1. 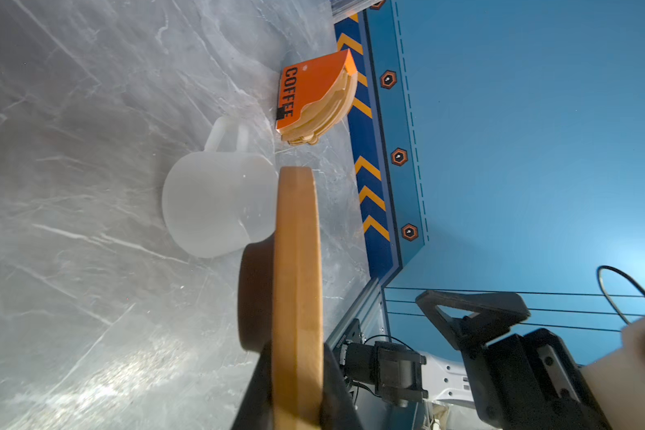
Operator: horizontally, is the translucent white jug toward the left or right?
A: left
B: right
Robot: A: left
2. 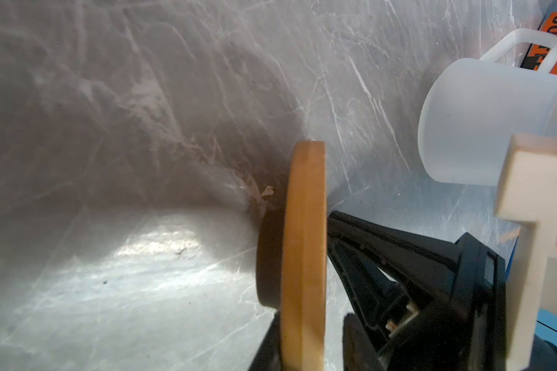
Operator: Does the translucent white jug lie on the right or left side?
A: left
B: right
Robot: B: right
